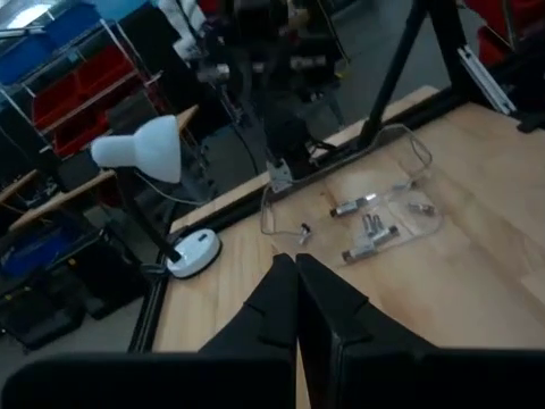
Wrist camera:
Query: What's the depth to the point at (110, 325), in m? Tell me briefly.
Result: It's roughly 2.50m from the lens.
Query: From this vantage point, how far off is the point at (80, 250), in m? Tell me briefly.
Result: Looks like 2.38m.
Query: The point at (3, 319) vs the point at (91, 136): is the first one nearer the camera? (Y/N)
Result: Y.
